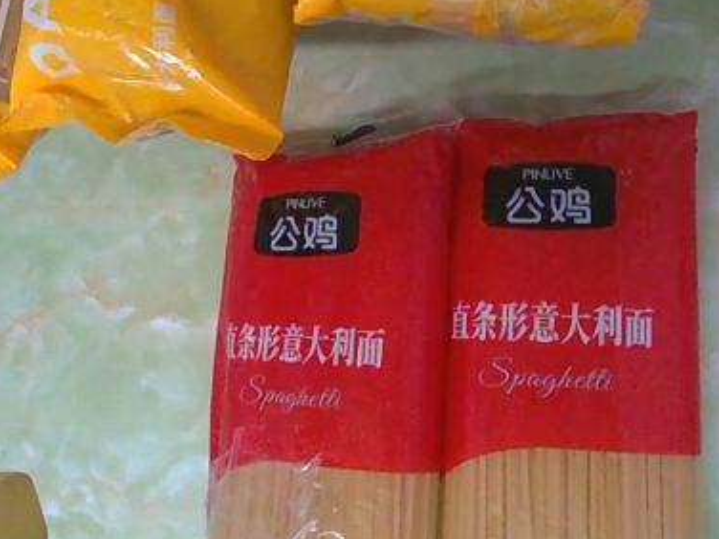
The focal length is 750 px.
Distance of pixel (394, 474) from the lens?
About 222 millimeters.
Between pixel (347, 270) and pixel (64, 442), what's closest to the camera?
Pixel (347, 270).
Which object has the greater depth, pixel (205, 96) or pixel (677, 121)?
Pixel (677, 121).
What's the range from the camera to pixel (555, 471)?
About 214 millimeters.
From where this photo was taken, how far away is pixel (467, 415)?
About 225 millimeters.
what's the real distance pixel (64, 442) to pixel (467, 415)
About 163 millimeters.
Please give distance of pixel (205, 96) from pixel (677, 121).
About 143 millimeters.
